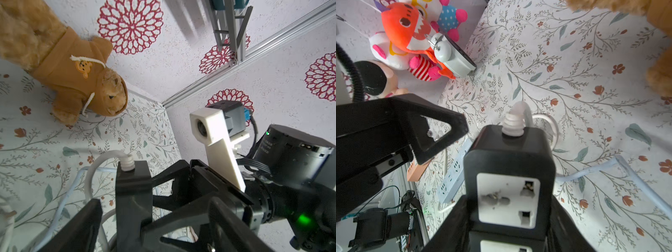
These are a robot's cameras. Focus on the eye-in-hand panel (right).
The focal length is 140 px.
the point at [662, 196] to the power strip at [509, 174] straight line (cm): 22
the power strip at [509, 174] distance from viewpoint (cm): 7
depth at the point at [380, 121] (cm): 12
